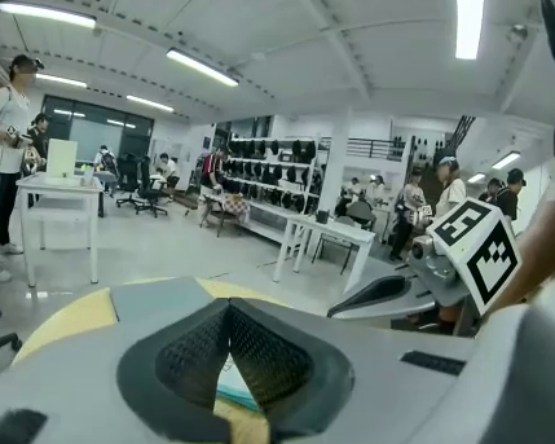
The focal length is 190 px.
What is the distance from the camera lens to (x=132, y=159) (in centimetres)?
311.2

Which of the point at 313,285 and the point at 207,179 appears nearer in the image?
the point at 313,285

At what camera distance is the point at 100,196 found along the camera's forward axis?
7.958 ft

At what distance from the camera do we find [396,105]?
2.806m

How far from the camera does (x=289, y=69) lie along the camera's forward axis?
2.727 meters

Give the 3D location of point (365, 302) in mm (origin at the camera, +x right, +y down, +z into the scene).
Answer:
(96, 85, 205)

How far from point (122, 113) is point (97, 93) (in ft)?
2.981

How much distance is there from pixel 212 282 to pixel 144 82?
5.200 meters

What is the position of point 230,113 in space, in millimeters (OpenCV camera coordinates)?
(-1116, -2851, 4537)

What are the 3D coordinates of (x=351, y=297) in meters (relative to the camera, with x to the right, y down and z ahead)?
(0.087, 0.086, 0.225)

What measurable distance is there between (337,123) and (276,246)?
250.4 centimetres

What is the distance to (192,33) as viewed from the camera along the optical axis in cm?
180.0

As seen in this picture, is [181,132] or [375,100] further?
[181,132]

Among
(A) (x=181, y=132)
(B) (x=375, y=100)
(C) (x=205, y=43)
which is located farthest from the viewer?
(A) (x=181, y=132)

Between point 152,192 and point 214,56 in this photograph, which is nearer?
point 214,56

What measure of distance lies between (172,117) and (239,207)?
346.5 centimetres

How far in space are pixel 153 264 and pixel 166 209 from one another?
2784mm

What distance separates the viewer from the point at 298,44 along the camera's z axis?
2.077 meters

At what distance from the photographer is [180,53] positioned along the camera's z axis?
1.821 meters

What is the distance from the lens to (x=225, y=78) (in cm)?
249.3

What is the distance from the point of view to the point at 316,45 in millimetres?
2069

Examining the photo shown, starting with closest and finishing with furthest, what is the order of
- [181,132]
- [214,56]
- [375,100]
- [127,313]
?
1. [127,313]
2. [214,56]
3. [375,100]
4. [181,132]

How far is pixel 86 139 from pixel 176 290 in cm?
605.3
